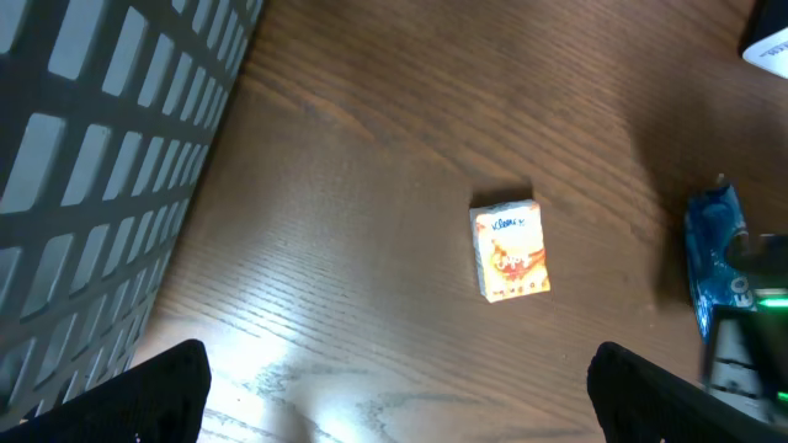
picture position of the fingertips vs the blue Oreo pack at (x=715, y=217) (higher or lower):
lower
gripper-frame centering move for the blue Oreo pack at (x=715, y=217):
10.4 inches right, then 2.7 inches down
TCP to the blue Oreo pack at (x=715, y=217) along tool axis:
8.9 inches
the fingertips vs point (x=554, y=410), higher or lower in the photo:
higher
